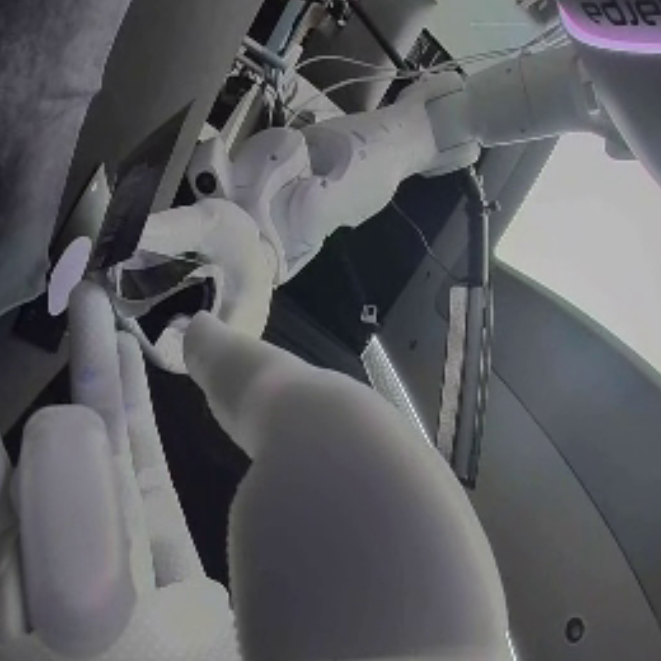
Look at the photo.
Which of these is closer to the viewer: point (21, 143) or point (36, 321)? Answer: point (21, 143)
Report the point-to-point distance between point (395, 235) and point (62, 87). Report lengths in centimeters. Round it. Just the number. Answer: 325
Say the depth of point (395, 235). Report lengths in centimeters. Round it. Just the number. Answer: 328
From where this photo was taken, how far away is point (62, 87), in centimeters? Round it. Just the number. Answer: 18
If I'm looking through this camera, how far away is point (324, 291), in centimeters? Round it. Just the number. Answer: 311
